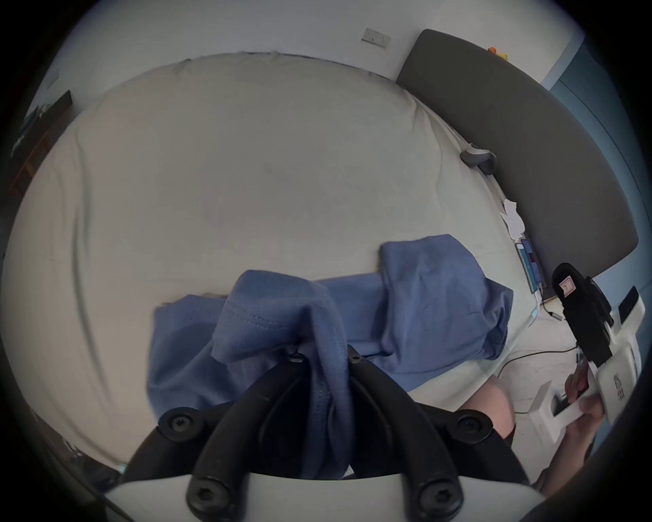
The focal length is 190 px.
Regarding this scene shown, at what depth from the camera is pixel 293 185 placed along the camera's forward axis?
23.8 cm

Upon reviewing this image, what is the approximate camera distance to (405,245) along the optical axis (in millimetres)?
240

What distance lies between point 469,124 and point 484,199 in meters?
0.490

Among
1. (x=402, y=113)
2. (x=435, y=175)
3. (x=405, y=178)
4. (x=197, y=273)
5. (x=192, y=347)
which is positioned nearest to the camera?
(x=192, y=347)

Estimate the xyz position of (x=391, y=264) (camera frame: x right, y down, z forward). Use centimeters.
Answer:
(7.5, 0.3, 21.6)

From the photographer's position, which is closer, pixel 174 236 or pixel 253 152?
pixel 174 236

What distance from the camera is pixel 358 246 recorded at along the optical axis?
0.741 feet

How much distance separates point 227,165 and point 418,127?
0.579 metres

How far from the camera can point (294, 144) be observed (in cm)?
27.4

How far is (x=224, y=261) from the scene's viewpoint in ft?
0.579

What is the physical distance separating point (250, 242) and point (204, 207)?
7.7 cm

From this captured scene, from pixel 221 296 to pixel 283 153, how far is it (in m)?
0.222

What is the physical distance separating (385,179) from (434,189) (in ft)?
0.402

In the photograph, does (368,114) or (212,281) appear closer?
(212,281)

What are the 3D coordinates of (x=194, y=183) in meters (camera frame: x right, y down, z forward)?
(-0.172, -0.103, 0.201)

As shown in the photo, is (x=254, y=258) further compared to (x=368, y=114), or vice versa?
(x=368, y=114)

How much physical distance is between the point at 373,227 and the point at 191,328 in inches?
9.18

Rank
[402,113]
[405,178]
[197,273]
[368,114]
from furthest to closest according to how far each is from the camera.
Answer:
[402,113]
[368,114]
[405,178]
[197,273]

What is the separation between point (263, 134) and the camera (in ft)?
0.883

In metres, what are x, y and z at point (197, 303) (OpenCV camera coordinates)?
(-0.117, 0.038, 0.149)

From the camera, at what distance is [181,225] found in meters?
0.176

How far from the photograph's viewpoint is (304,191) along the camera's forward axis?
0.238 meters

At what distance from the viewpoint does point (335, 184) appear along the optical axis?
0.258 metres
